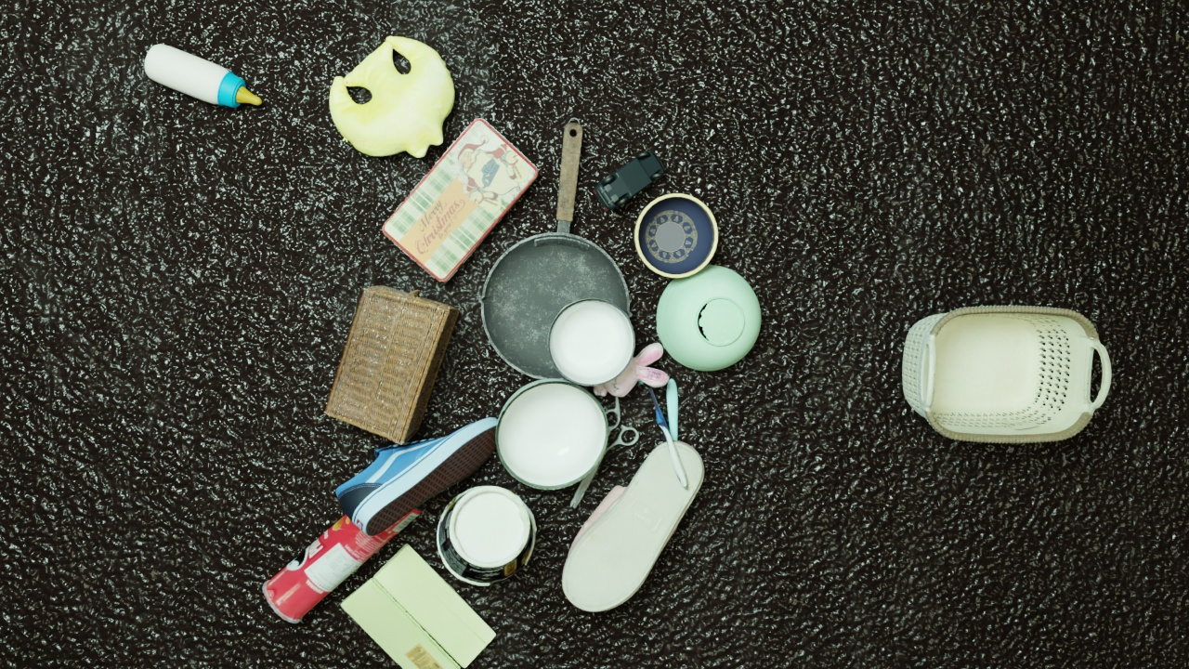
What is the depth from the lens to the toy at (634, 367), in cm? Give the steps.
Edge pixels: (593, 393), (667, 374)
Real span across the view ≈ 10.6 cm
Span in the image = √((667 − 593)² + (393 − 374)²) = 76 px
Focal length ≈ 850 px
Distance = focal length × real span / span in the image = 850 × 10.6 / 76 = 118.6 cm
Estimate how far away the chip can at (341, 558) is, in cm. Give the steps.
Edge pixels: (287, 621), (415, 508)
Real span across the view ≈ 23.5 cm
Span in the image = √((415 − 287)² + (621 − 508)²) = 171 px
Distance = focal length × real span / span in the image = 850 × 23.5 / 171 = 116.8 cm
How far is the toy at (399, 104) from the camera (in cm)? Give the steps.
Edge pixels: (329, 96), (454, 96)
Real span across the view ≈ 16.6 cm
Span in the image = 454 − 329 = 125 px
Distance = focal length × real span / span in the image = 850 × 16.6 / 125 = 112.9 cm
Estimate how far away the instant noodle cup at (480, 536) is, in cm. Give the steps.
Edge pixels: (436, 535), (536, 535)
Real span across the view ≈ 13.3 cm
Span in the image = 536 − 436 = 100 px
Distance = focal length × real span / span in the image = 850 × 13.3 / 100 = 113.0 cm
